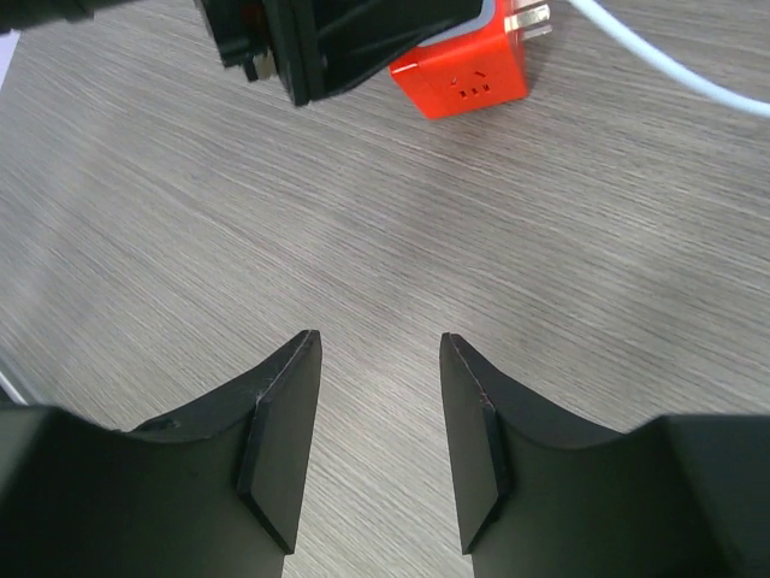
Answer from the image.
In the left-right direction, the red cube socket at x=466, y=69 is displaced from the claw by 4 cm to the right.
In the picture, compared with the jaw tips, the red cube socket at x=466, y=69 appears higher.
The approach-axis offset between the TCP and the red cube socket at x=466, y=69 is 15 cm.
